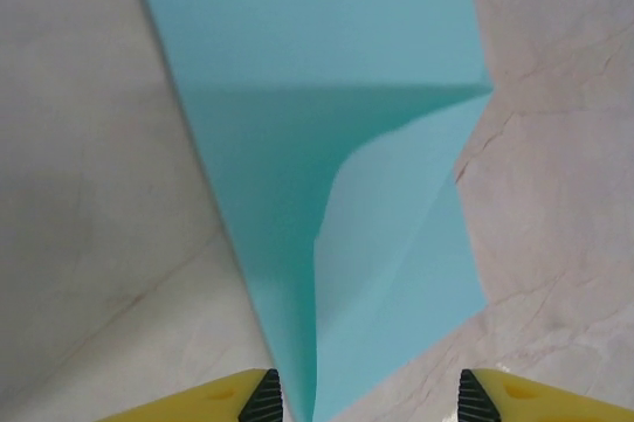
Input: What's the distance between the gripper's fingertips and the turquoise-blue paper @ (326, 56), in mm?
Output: 105 millimetres
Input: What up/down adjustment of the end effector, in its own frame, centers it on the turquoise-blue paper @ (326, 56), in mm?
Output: up: 54 millimetres
